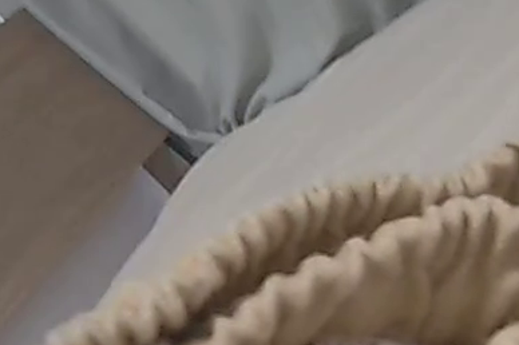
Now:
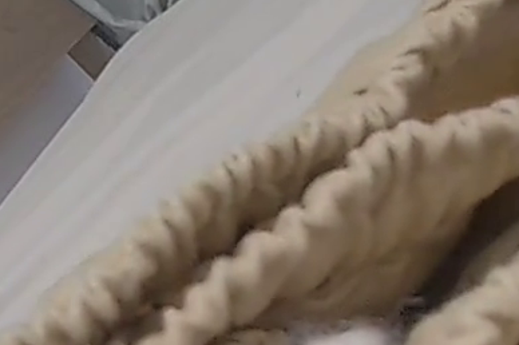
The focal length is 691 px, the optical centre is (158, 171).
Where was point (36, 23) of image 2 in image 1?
[109, 136]
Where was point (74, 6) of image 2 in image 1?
[147, 117]
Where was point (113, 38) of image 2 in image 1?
[187, 151]
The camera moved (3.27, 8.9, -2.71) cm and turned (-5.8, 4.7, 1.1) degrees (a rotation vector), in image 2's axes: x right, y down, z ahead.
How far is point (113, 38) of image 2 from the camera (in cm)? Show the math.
Match in image 1: (187, 151)
Lens distortion: small
Corrected for the turn = (187, 151) rotated by (5.8, -4.7, -1.1) degrees = (129, 81)
Shift in y = 81 - 38 = 43 px
Pixels from centre = 81 - 171 = -90 px
Depth = (focal length · move down - pixels from centre · move ahead) / shift = (691 · 8.9 - (-90) · (-2.71)) / 43 = (6149.9 - 243.9) / 43 = 5906 / 43 = 137.3 cm
